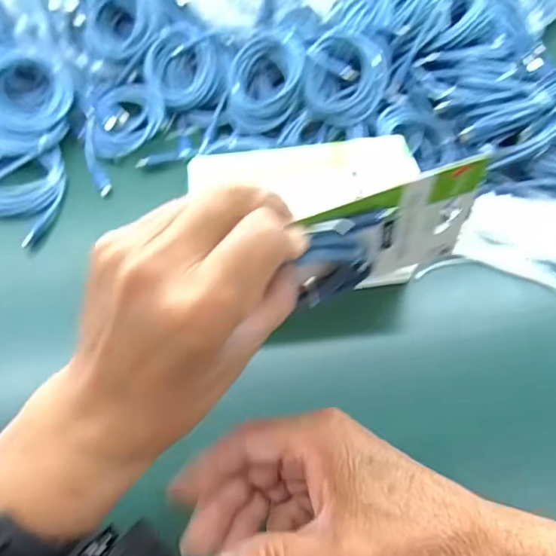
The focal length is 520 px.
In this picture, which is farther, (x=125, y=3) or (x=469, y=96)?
(x=125, y=3)

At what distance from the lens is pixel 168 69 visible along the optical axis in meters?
0.57

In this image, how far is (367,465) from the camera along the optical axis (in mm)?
236

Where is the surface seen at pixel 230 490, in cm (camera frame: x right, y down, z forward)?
(-2.5, 10.9, 26.8)

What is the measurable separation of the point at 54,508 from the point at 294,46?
1.469 ft

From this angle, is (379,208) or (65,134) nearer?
(379,208)

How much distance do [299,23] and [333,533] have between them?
1.570 ft

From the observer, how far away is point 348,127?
0.52 metres

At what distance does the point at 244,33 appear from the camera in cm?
54.4

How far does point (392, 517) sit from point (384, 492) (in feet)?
0.04

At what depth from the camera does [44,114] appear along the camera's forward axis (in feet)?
1.77

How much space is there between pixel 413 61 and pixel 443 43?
3.7cm

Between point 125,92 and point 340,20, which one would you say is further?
point 125,92

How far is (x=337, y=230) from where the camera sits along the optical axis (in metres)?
0.25

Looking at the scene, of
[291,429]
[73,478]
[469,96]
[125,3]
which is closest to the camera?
[73,478]

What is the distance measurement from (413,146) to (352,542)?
0.40m

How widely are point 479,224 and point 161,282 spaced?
0.36 metres

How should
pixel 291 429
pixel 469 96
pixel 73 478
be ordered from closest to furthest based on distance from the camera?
pixel 73 478 < pixel 291 429 < pixel 469 96

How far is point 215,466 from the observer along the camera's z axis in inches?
10.25

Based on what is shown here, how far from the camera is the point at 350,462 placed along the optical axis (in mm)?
235

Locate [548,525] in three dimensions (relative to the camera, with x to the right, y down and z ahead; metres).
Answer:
(0.122, 0.111, 0.234)

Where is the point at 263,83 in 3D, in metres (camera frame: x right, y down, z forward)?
(-0.016, -0.208, 0.555)

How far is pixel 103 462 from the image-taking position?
0.717 ft
